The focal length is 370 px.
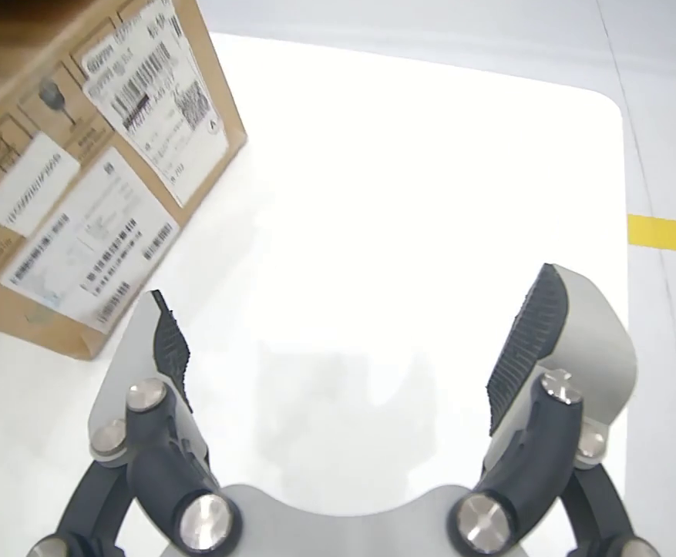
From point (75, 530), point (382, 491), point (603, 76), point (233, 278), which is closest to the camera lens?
point (75, 530)

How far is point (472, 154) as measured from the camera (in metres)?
0.32

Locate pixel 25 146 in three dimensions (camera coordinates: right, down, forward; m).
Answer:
(-0.151, -0.062, 0.178)

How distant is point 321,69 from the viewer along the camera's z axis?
14.85 inches

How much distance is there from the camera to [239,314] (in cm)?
28.3

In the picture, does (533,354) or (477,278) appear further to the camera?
(477,278)

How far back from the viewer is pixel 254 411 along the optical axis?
0.842 ft

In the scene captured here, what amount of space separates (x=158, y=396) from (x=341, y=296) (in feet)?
0.66

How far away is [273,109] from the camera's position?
0.36 m

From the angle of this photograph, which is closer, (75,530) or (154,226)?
(75,530)

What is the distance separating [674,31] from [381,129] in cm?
179.5

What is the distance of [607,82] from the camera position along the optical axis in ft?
3.79

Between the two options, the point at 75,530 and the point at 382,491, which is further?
the point at 382,491

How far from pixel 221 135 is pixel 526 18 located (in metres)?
1.60

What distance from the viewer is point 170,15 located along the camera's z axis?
0.22 m

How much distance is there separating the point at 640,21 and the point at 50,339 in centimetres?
204.1

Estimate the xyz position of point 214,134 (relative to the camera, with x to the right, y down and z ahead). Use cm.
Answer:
(-10.0, -11.5, 29.9)

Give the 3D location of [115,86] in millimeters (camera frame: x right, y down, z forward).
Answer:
(-127, -108, 208)

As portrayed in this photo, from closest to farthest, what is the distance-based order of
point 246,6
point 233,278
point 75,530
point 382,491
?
1. point 75,530
2. point 382,491
3. point 233,278
4. point 246,6

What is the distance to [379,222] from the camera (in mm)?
299

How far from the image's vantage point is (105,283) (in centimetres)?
26.2

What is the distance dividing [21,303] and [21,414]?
0.11m

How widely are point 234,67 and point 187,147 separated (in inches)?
6.63
